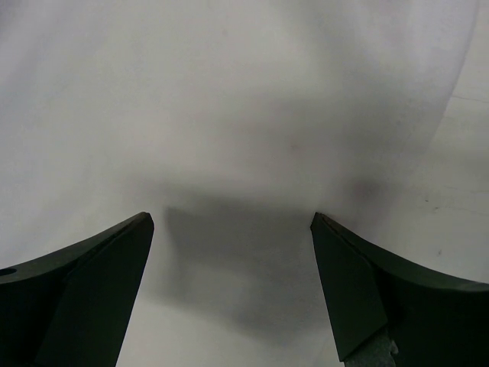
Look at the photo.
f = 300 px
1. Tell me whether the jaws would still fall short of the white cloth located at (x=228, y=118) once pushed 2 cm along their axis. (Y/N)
Y.
